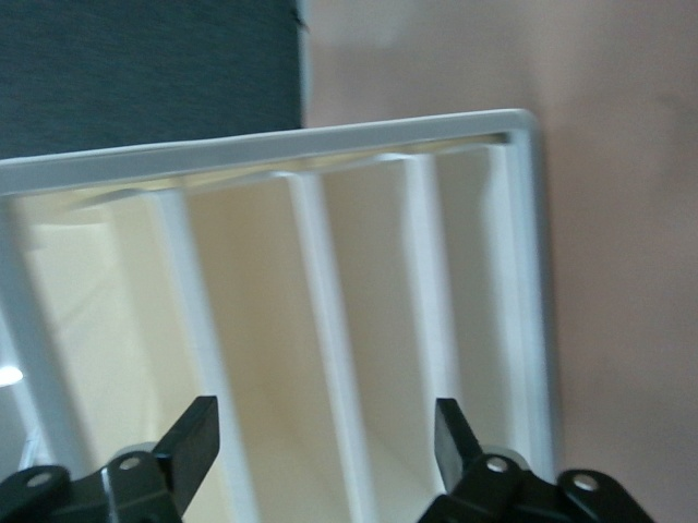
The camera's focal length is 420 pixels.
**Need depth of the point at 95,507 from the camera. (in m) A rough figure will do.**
0.10 m.

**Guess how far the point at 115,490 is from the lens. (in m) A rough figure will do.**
0.10 m, roughly.

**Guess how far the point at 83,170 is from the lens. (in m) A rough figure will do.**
Close to 0.17 m.

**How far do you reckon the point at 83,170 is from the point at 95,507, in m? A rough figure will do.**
Estimated: 0.13 m.

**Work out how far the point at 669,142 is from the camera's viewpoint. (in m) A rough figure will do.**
0.20 m or so.

